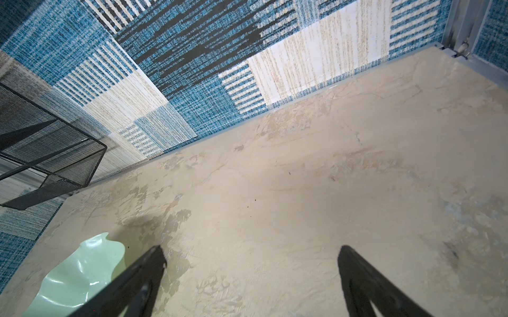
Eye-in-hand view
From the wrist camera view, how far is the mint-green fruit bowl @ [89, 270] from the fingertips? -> 40 centimetres
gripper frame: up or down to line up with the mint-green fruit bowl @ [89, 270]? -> down
